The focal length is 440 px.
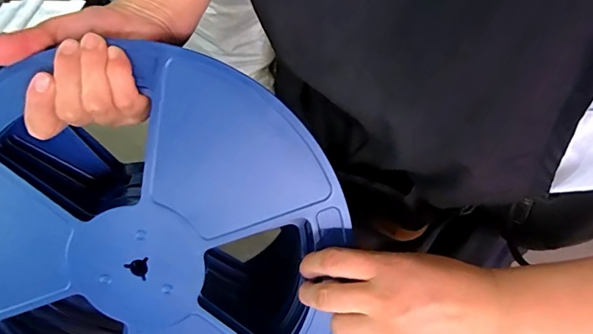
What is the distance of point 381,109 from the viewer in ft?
0.840

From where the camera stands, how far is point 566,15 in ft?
0.571

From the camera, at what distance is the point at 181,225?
12.84 inches

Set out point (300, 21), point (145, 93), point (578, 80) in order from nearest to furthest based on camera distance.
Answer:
point (578, 80) < point (300, 21) < point (145, 93)

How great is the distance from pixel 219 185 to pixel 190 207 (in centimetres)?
2.7

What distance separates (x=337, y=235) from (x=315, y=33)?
0.479 feet

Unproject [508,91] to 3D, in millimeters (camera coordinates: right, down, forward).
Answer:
(97, -34, 203)

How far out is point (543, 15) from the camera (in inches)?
7.02

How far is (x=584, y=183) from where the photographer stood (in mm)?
231

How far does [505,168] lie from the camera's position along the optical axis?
236 mm

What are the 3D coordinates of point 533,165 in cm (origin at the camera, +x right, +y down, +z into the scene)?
(12.5, 0.0, 23.1)

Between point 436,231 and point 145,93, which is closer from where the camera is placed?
point 145,93

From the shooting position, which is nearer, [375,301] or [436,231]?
[375,301]

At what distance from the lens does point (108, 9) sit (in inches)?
13.34

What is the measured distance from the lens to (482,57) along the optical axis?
200 mm

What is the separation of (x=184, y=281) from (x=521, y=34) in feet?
0.896

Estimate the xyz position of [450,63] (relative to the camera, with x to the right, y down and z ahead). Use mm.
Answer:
(72, -48, 210)

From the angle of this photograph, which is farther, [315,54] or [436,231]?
[436,231]

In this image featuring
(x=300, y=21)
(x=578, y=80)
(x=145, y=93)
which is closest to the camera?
(x=578, y=80)

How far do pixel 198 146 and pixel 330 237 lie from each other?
12.0cm

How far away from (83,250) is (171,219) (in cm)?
7.2

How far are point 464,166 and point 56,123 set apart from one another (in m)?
0.275

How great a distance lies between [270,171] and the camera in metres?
0.333
